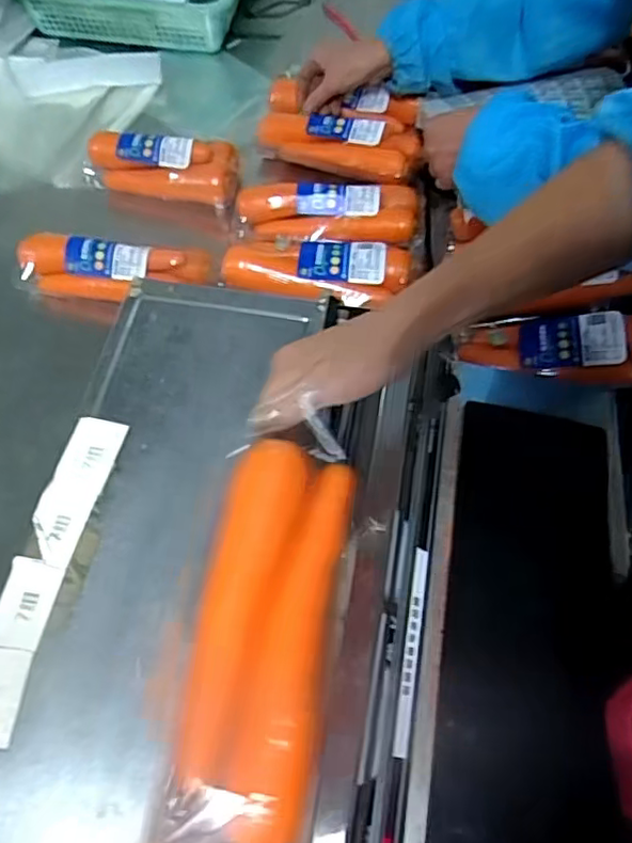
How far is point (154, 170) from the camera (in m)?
0.800
